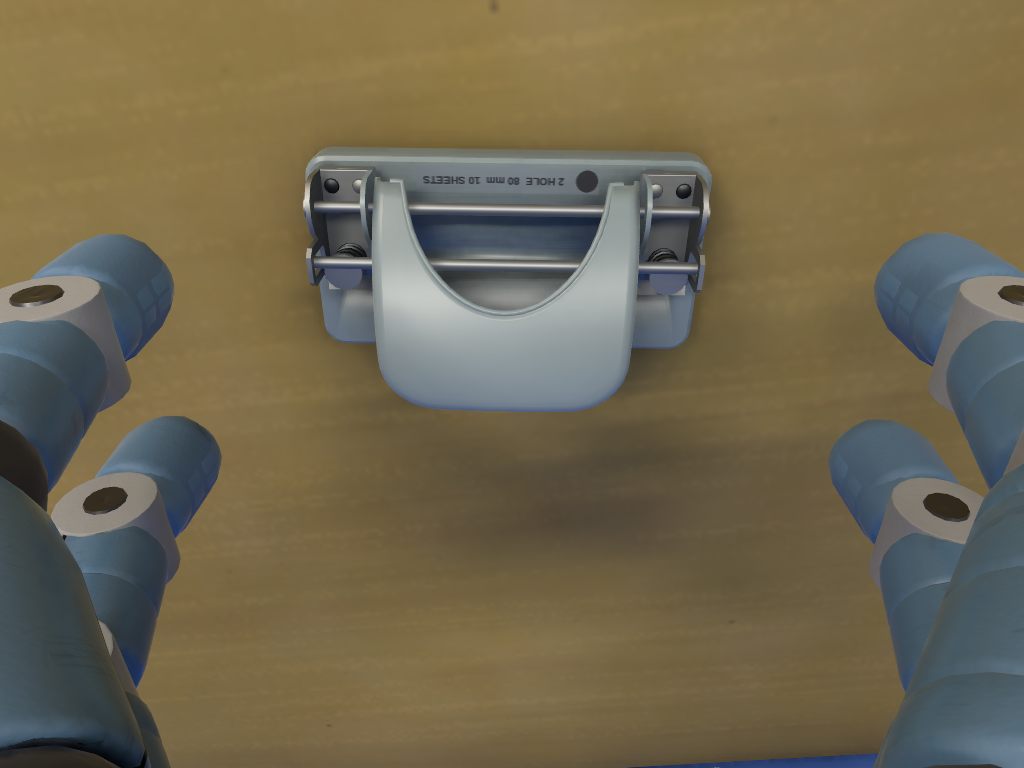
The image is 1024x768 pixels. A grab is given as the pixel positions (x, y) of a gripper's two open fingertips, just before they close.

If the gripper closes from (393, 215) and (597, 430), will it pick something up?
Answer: No

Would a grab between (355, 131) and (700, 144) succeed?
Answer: No

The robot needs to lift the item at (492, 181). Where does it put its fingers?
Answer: [[348, 312], [655, 349]]

